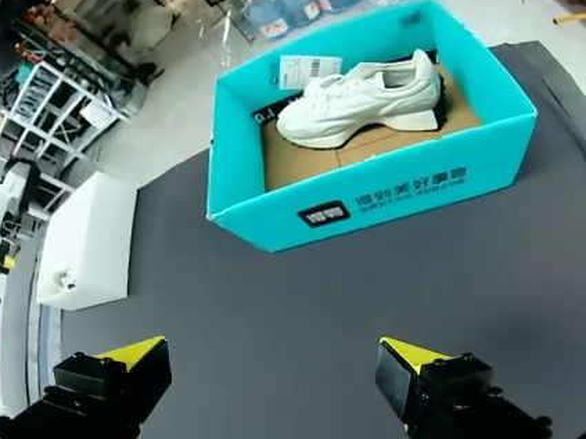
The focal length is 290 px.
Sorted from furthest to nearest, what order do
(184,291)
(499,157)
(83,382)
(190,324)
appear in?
(184,291) → (190,324) → (499,157) → (83,382)

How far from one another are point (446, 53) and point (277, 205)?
402 millimetres

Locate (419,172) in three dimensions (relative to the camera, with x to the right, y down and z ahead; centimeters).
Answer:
(13.9, -5.3, 29.7)

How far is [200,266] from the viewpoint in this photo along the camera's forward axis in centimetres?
53.2

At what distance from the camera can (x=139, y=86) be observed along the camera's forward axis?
116.02 inches

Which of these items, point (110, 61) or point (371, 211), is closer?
point (371, 211)

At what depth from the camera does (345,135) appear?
0.465 meters

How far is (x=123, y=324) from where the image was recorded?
22.76 inches

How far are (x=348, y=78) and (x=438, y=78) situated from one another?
13.9cm

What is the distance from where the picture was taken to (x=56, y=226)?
2.207 feet

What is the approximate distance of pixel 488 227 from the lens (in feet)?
1.106

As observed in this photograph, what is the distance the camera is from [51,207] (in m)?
3.173

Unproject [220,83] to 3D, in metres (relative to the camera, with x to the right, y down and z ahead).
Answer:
(-0.125, -0.246, 0.472)

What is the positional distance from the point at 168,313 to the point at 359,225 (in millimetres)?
407

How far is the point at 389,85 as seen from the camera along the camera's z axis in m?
0.430

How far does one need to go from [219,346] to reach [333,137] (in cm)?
40.1

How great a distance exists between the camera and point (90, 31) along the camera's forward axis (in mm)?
2278

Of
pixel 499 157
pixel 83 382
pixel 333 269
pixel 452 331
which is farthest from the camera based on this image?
pixel 333 269

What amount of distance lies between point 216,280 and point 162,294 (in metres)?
0.152

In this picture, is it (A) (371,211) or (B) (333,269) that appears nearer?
(A) (371,211)

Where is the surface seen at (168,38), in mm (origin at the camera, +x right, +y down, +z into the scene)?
(-1901, -2920, 3652)

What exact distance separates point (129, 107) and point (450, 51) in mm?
3375

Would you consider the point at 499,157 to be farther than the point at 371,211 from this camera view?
No
